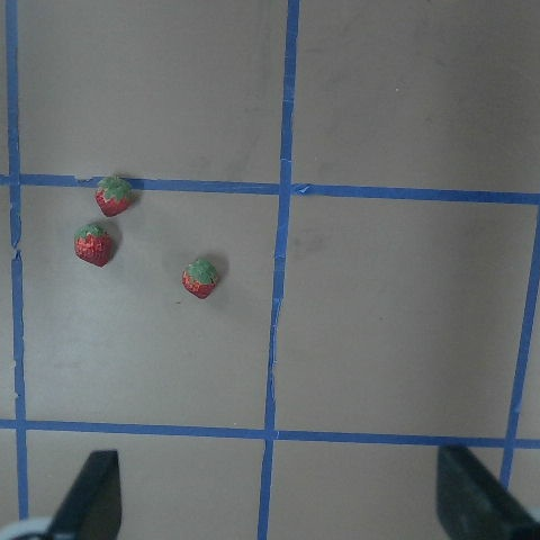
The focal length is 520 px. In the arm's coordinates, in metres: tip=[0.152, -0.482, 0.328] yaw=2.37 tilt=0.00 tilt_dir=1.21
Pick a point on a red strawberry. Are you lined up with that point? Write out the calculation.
Red strawberry: at (92, 242)
Going straight down, the gripper lands at: (251, 295)
Offset right in the picture ≈ -0.138 m
Offset up in the picture ≈ 0.054 m
Picture right, in the arm's axes = (cos(yaw), sin(yaw)) = (cos(2.37), sin(2.37)) = (-0.717, 0.697)
Picture up, in the arm's axes = (-sin(yaw), cos(yaw)) = (-0.697, -0.717)
Move = offset right * picture right + offset up * picture up = -0.138 * (-0.717, 0.697) + 0.054 * (-0.697, -0.717) = (0.061, -0.135) m
Goal = tip + move = (0.152, -0.482) + (0.061, -0.135) = (0.213, -0.617) m
Length of the move = sqrt(0.061^2 + (-0.135)^2) = 0.148 m
Lined up (within 0.02 m)? 0.148 >= 0.02, so no
